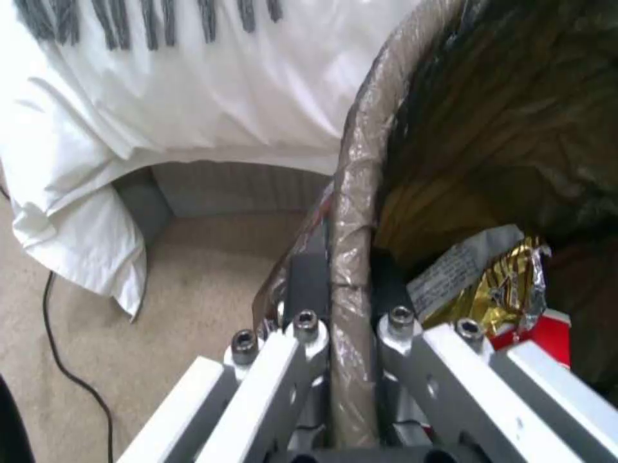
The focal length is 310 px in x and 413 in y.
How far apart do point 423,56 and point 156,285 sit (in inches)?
28.18

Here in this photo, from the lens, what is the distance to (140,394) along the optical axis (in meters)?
0.579

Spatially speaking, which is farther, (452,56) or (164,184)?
(164,184)

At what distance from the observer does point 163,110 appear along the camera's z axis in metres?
0.476

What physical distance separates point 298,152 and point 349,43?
0.147 m

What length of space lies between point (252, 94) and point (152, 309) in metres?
0.451

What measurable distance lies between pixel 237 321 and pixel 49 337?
414 mm

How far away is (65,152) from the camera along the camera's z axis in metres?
0.506

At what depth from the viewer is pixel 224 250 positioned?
74.4 centimetres

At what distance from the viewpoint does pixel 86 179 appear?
0.547 meters

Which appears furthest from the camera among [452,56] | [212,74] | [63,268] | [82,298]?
[82,298]

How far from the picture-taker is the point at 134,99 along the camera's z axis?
47.8 cm

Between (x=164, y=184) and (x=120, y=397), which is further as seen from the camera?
(x=164, y=184)

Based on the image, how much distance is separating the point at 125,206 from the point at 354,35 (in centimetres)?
55.8

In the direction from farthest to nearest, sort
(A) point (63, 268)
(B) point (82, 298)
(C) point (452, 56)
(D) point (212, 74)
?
(B) point (82, 298)
(A) point (63, 268)
(D) point (212, 74)
(C) point (452, 56)

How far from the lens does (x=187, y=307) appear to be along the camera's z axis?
671 mm

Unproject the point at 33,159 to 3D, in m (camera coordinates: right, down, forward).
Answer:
(-0.427, -0.087, 0.488)

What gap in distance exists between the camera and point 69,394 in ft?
1.949

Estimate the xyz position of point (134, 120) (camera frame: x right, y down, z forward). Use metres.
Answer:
(-0.276, -0.136, 0.502)

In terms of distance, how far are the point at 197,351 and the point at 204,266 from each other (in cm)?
16.3

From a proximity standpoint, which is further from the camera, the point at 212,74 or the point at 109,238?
the point at 109,238

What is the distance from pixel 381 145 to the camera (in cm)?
12.1

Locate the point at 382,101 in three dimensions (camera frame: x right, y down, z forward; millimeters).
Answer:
(30, -39, 124)
